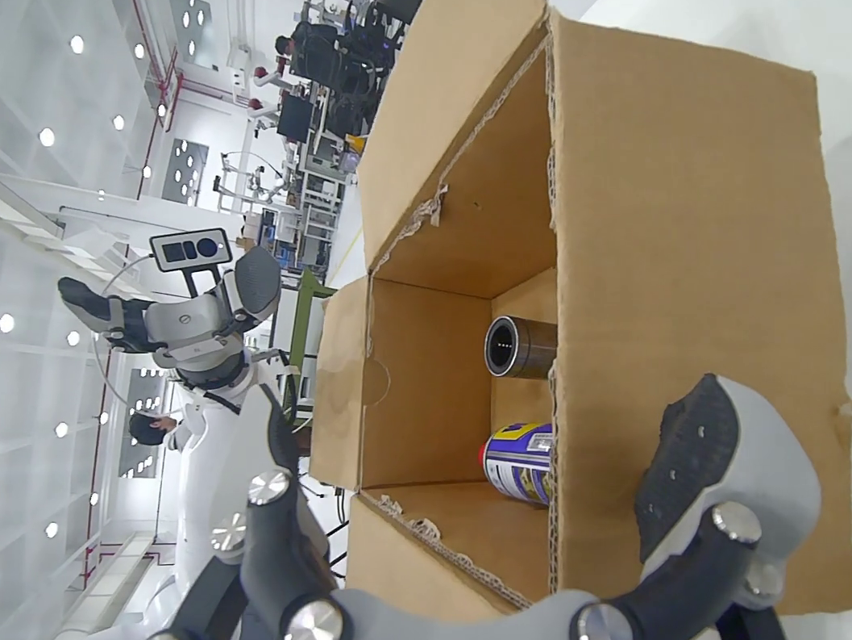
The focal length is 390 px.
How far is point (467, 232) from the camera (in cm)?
31.5
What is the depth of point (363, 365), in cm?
41.7
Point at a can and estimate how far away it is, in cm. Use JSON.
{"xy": [517, 453], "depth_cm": 30.1}
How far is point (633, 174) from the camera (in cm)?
13.6
